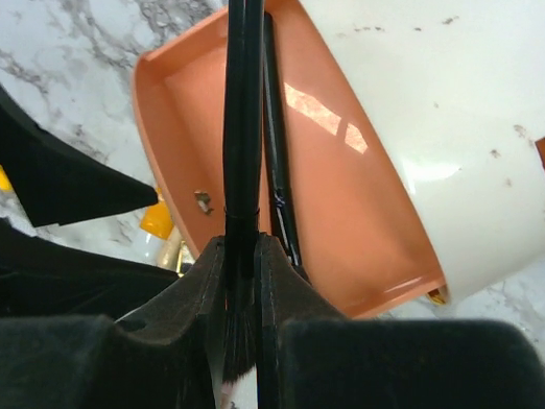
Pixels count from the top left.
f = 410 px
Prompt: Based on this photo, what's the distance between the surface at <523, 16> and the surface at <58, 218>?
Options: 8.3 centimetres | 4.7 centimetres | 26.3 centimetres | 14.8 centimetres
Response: 26.3 centimetres

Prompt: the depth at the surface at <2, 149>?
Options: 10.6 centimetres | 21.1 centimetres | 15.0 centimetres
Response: 21.1 centimetres

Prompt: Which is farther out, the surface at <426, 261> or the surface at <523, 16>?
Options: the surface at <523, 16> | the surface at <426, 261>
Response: the surface at <426, 261>

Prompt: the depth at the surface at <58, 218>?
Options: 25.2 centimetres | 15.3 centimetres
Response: 25.2 centimetres

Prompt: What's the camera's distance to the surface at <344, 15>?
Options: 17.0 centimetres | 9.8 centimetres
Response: 17.0 centimetres

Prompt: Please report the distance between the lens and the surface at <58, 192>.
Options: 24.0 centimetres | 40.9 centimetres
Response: 24.0 centimetres

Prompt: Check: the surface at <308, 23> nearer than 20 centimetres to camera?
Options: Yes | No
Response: No

